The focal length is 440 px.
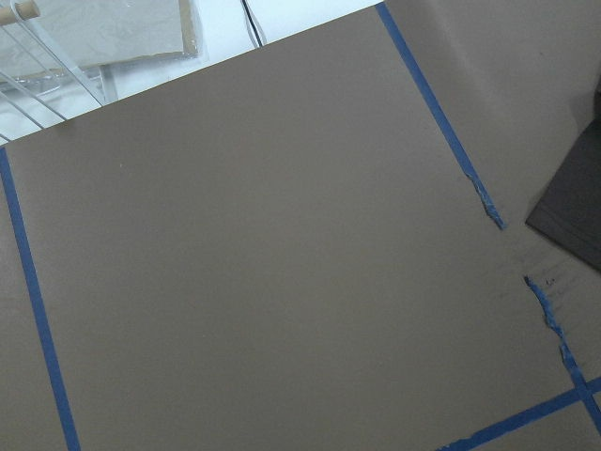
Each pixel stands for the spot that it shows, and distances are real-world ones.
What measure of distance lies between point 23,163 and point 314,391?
347mm

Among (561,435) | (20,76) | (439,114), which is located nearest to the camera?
(561,435)

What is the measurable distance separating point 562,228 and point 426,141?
0.14 meters

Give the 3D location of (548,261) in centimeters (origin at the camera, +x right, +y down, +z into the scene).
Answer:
(21.5, 2.9, 37.9)

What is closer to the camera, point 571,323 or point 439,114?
point 571,323

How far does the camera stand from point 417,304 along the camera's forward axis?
0.38 metres

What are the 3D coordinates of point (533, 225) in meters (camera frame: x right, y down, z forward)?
(0.206, -0.002, 0.386)

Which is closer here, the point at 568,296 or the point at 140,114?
the point at 568,296

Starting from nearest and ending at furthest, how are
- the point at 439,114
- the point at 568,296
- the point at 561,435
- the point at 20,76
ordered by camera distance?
the point at 561,435 → the point at 568,296 → the point at 439,114 → the point at 20,76

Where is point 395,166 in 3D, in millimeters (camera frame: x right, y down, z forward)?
(88, -57, 404)

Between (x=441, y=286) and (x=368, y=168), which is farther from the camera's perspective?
(x=368, y=168)

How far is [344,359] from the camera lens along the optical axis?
367mm

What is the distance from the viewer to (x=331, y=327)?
37.3cm

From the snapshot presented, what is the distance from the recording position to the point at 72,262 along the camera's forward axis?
1.298ft

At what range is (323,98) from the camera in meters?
0.42

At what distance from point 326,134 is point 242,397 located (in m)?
0.25

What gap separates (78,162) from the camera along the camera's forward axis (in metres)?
0.42

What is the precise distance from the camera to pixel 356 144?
16.18 inches

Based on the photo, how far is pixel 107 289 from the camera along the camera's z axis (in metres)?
0.39

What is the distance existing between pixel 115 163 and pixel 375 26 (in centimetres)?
28.9

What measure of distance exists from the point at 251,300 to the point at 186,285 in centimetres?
6.0

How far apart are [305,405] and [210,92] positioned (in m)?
0.30

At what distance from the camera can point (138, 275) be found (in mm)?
391
